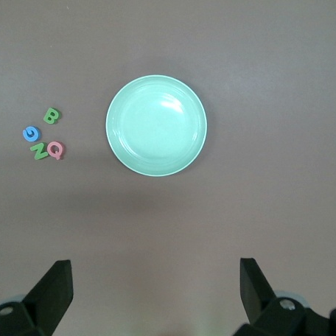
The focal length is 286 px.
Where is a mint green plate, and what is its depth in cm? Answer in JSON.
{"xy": [157, 125], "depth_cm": 58.0}
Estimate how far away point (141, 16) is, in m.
0.551
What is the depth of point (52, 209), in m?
0.620
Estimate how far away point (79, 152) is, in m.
0.597
